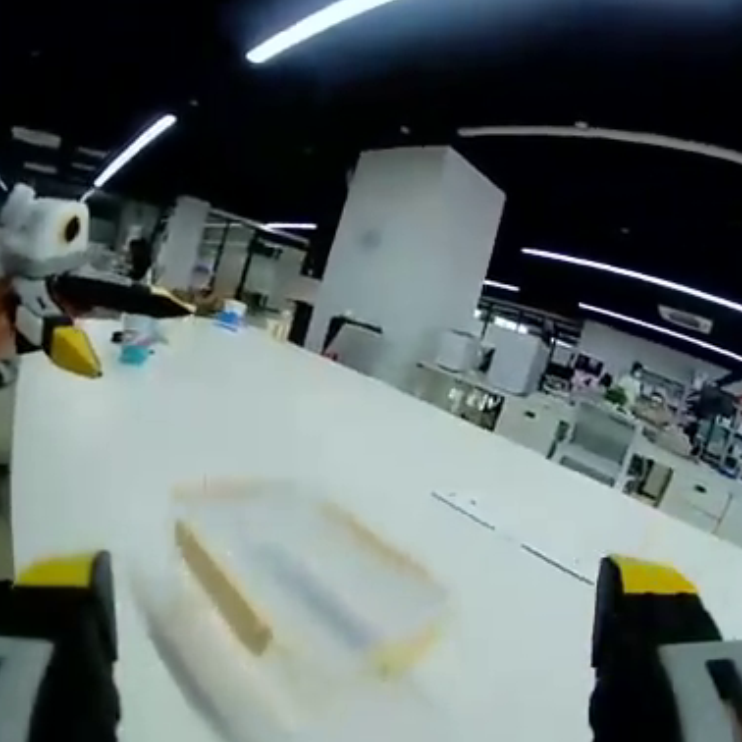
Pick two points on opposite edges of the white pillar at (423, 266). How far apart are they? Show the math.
Real size ≈ 148.3 cm
Opposite edges: (333, 240), (482, 284)
Apparent size = √((482 − 333)² + (284 − 240)²) = 155 px
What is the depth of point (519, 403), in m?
2.453
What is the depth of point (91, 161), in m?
5.154
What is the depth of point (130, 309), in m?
0.356
